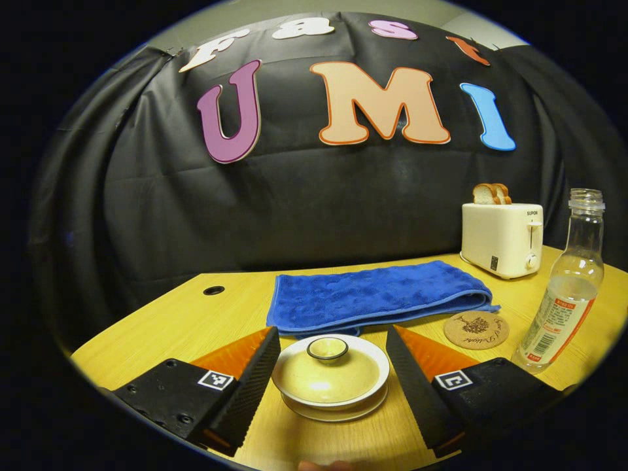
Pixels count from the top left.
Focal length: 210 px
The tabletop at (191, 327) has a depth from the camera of 26.8 centimetres.
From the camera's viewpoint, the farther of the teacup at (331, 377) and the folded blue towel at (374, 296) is the folded blue towel.
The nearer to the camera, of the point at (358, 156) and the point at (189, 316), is the point at (189, 316).
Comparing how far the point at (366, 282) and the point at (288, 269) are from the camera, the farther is the point at (288, 269).
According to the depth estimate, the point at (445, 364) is 7.5 centimetres from the camera.
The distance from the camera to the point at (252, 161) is 48.4 centimetres.
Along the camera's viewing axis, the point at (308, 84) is 41.6 centimetres out.
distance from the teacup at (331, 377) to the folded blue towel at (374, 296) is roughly 18.2 centimetres
